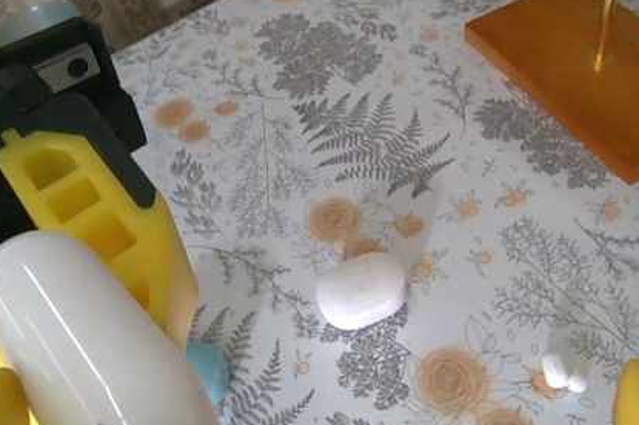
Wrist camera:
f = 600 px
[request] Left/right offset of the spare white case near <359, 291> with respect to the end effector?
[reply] Right 1.2 inches
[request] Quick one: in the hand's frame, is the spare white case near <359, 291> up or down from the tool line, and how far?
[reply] Down 6.4 inches
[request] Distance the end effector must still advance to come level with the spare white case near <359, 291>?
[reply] Roughly 9.5 inches
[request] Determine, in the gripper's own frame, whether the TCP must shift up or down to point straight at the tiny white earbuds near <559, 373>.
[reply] Down
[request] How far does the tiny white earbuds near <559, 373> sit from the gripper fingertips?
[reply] Roughly 11.4 inches
